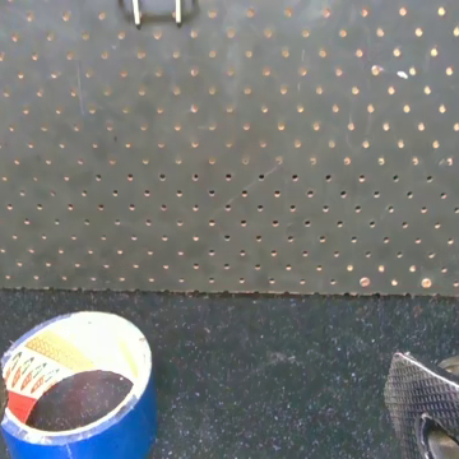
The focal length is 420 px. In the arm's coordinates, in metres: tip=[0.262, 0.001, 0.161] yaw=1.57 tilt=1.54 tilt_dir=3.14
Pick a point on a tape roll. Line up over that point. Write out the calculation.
Tape roll: pixel (78, 384)
Where the gripper would land: below the picture
Error right in the picture ≈ -0.085 m
Error up in the picture ≈ 0.122 m
Picture right, in the arm's axes = (cos(yaw), sin(yaw)) = (cos(1.57), sin(1.57)) = (0.001, 1.000)
Picture up, in the arm's axes = (-sin(yaw), cos(yaw)) = (-1.000, 0.001)
Move = error right * picture right + error up * picture up = -0.085 * (0.001, 1.000) + 0.122 * (-1.000, 0.001) = (-0.122, -0.085) m
Target = tip + move = (0.262, 0.001) + (-0.122, -0.085) = (0.140, -0.084) m
Length of the move = sqrt((-0.122)^2 + (-0.085)^2) = 0.149 m
Lined up before the move (within 0.02 m)? 0.149 >= 0.02, so no
